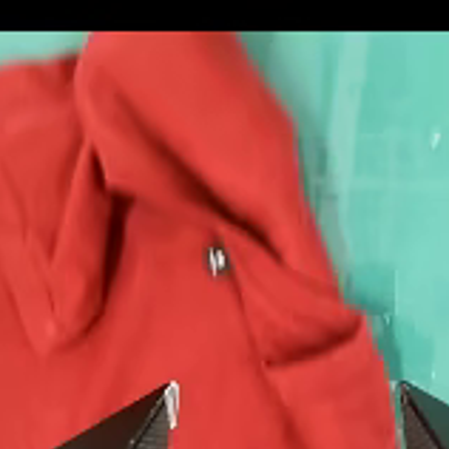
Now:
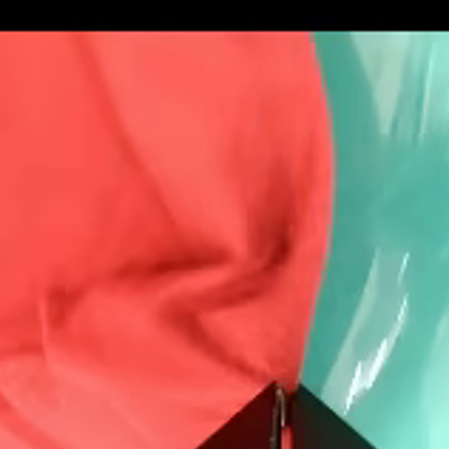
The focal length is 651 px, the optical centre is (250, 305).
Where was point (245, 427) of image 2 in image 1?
on the gripper
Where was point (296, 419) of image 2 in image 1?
on the gripper
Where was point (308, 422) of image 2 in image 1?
on the gripper
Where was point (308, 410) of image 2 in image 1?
on the gripper
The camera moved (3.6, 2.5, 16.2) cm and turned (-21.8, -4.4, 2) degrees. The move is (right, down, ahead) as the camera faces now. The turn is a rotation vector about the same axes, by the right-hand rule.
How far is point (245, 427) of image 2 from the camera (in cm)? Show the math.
Same point in image 1: it moves with the camera, so can't triangulate
Depth ~ 13.8 cm
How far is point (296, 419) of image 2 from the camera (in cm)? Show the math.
Same point in image 1: it moves with the camera, so can't triangulate
Depth ~ 14.6 cm
